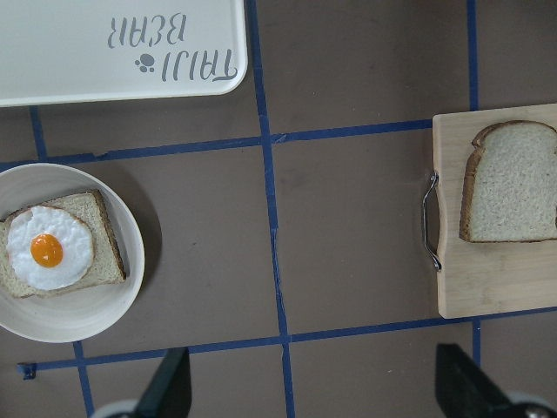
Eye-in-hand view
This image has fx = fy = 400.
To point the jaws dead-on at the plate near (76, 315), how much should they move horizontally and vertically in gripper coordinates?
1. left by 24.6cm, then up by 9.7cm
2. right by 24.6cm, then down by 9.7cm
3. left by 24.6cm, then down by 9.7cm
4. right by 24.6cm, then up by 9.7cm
3
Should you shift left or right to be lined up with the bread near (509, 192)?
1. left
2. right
2
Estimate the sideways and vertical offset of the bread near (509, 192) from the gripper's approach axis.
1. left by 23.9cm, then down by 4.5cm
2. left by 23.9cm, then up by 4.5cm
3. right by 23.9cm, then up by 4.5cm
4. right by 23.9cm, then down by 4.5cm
3
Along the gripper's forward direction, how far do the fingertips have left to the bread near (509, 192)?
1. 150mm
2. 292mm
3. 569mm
2
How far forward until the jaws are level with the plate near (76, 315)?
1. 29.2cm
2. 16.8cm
1
